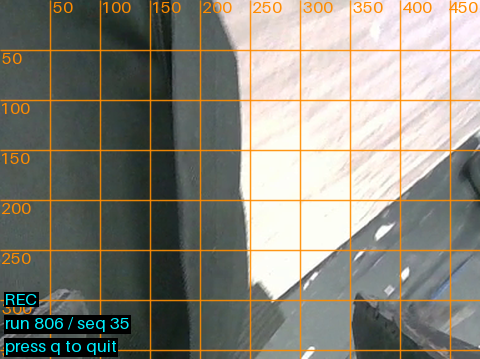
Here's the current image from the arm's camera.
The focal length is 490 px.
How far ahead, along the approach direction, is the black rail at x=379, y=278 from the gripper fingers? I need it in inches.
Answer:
3.3 inches.
